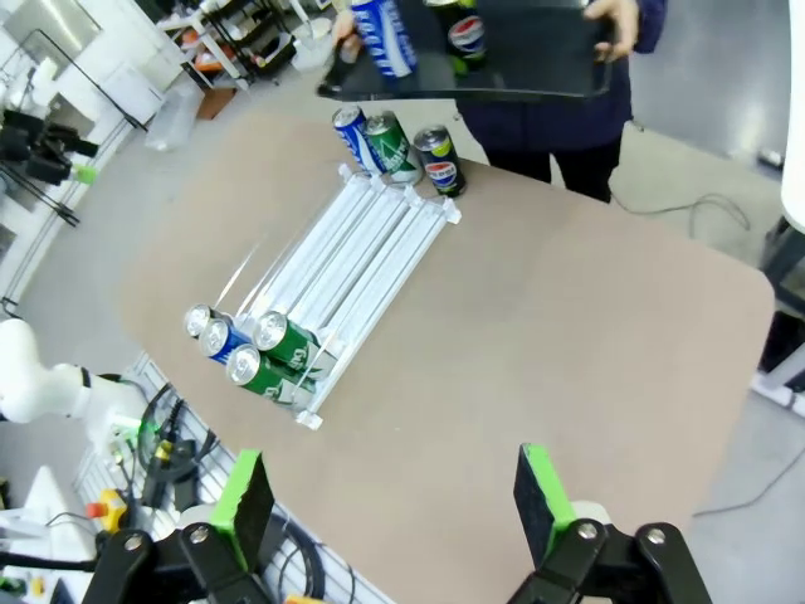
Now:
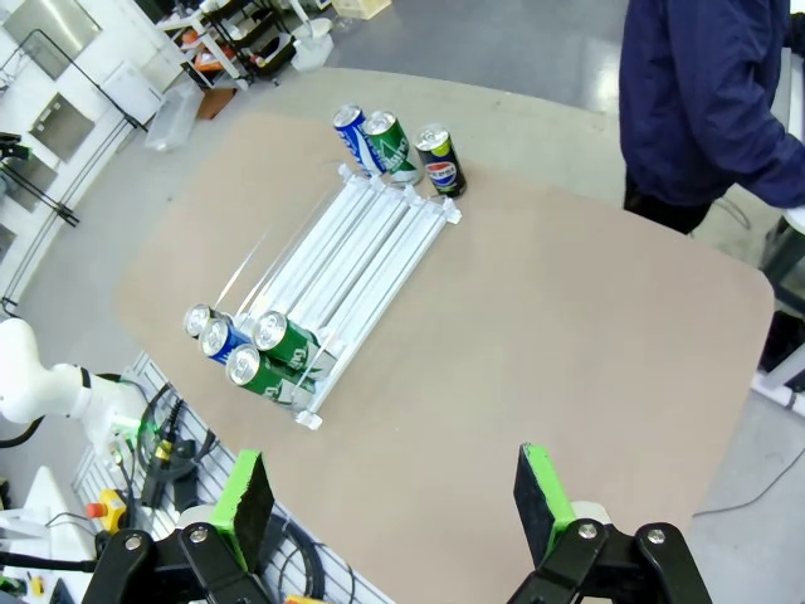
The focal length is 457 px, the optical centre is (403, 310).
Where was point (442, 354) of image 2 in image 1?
[442, 354]
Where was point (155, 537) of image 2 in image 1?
[155, 537]
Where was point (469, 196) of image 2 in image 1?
[469, 197]
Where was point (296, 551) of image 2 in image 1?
[296, 551]
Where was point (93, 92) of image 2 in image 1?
[93, 92]
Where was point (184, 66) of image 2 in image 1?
[184, 65]
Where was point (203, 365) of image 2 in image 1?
[203, 365]
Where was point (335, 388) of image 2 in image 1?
[335, 388]
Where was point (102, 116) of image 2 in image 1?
[102, 116]
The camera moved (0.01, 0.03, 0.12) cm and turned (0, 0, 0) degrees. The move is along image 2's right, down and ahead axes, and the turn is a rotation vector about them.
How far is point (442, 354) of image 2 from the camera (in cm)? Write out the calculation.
Same point in image 1: (442, 354)
Lens distortion: small
With the camera's turn undone = (442, 354) rotated by (0, 0, 0) degrees = (442, 354)
Disparity in x = 442 - 442 = 0 px, too small to triangulate
Estimated depth ≈ 59.2 cm
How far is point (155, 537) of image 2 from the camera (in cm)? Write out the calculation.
Same point in image 1: (155, 537)
Lens distortion: too large to triangulate
Estimated depth ≈ 79.4 cm
